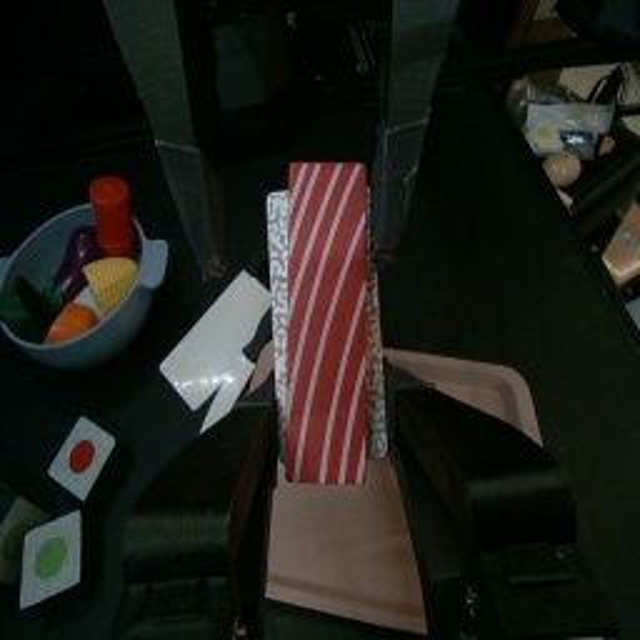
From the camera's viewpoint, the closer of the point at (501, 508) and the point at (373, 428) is the point at (501, 508).
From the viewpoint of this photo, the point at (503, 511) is three inches away.
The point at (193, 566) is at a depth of three inches.
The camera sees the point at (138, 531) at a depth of three inches.
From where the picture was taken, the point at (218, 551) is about three inches away.
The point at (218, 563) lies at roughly three inches from the camera.
